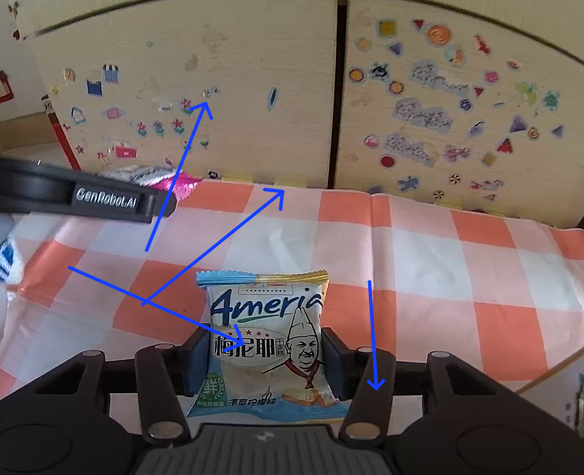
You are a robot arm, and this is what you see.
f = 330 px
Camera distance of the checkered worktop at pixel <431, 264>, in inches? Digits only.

8.2

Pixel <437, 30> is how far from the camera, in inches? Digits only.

6.4

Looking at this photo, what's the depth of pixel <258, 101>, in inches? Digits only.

8.8

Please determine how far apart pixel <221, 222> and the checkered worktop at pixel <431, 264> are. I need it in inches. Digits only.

5.9

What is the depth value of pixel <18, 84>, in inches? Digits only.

27.4

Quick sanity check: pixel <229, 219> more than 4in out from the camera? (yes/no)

Yes

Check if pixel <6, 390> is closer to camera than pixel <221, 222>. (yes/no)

Yes

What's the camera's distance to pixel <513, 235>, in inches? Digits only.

9.1

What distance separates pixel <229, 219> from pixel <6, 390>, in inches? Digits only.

7.8

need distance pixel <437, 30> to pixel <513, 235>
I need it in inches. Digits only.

6.6

